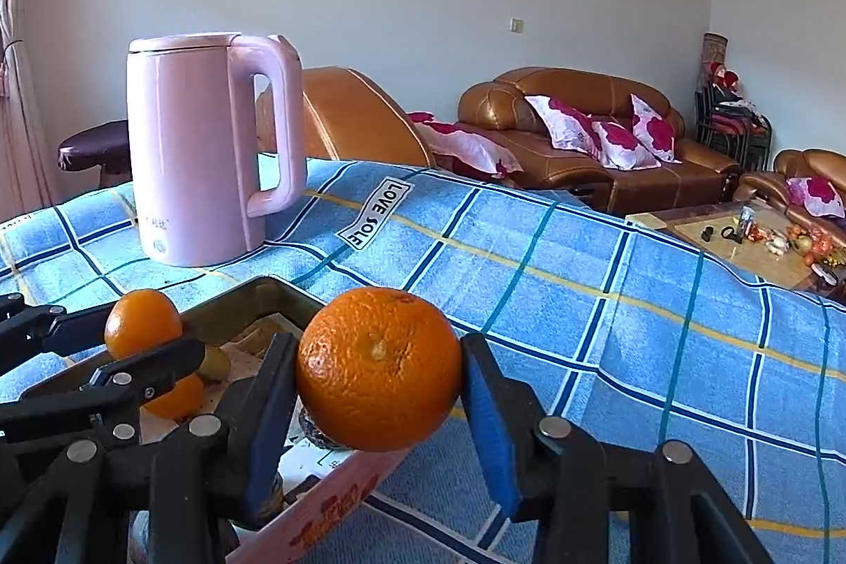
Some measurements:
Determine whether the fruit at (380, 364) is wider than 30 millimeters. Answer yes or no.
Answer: Yes.
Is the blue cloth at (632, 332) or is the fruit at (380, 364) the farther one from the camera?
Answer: The blue cloth.
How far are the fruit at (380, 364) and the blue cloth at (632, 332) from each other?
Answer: Around 275 millimeters.
